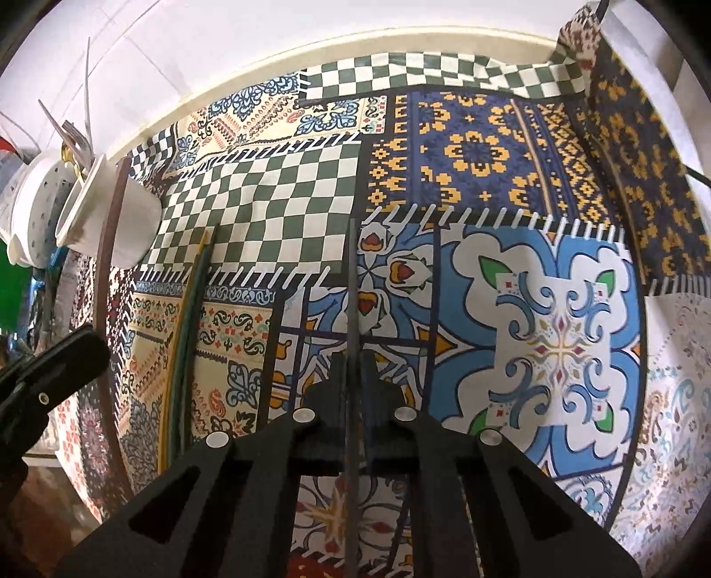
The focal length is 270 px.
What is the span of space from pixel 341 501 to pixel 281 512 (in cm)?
9.0

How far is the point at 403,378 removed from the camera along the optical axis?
0.399 feet

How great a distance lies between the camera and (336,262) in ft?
0.479

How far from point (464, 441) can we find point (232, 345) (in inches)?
5.30

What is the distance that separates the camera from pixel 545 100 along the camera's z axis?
0.136 meters

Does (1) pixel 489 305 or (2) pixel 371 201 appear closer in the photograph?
(1) pixel 489 305

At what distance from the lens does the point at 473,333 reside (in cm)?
11.6

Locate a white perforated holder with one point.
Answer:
(33, 209)

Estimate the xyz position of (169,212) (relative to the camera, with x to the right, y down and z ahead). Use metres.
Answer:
(-0.169, -0.077, 0.213)

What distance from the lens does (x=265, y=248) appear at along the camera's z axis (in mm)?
163

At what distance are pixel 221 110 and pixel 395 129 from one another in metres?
0.187

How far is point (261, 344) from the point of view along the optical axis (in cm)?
14.7

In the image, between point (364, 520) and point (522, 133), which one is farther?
point (522, 133)

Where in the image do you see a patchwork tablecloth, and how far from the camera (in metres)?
(556, 338), 0.104 metres

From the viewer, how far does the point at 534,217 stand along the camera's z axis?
12.2 cm

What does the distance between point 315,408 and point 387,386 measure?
0.028 meters

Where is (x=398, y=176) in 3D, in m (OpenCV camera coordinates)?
(0.030, -0.070, 0.151)

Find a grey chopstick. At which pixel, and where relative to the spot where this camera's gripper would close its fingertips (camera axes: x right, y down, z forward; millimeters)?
(353, 285), offset (2, -41, 8)

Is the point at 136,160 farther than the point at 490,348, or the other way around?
the point at 136,160

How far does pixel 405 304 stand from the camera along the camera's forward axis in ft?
0.424
